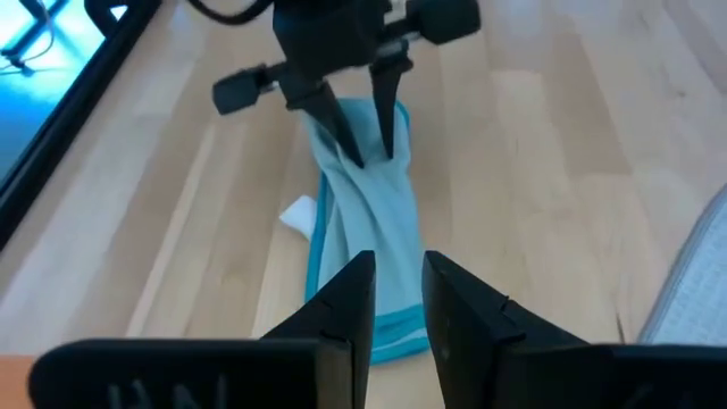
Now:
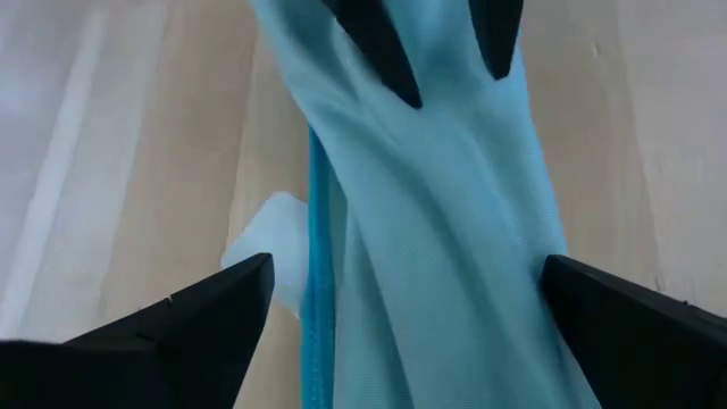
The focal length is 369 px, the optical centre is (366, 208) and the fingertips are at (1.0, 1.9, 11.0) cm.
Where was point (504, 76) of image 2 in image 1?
[393, 158]
